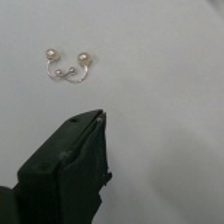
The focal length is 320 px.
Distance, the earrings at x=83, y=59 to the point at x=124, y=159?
4.9 cm
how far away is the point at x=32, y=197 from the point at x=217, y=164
7.5 cm
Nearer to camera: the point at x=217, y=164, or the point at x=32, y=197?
The point at x=32, y=197
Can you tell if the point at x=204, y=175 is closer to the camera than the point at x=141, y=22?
Yes
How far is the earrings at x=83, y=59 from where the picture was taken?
14.6 cm
